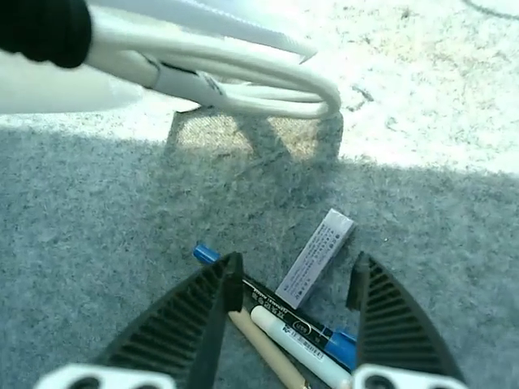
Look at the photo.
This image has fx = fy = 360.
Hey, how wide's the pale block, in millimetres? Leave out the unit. 18
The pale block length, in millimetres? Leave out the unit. 61
